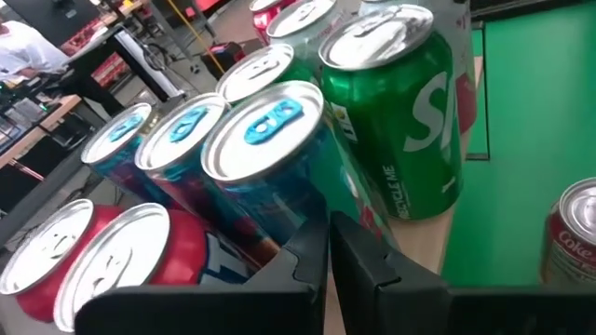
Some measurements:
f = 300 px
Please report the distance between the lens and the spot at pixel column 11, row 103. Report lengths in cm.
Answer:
Approx. 200.4 cm
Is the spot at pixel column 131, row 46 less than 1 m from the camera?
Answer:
No
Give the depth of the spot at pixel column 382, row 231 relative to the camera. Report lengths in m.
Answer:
Approx. 0.147 m
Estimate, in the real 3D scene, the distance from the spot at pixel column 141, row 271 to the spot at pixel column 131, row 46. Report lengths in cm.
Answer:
Approx. 346.1 cm
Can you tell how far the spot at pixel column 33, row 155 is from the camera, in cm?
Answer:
Approx. 210.5 cm
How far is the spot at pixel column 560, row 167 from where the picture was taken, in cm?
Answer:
Approx. 33.0 cm
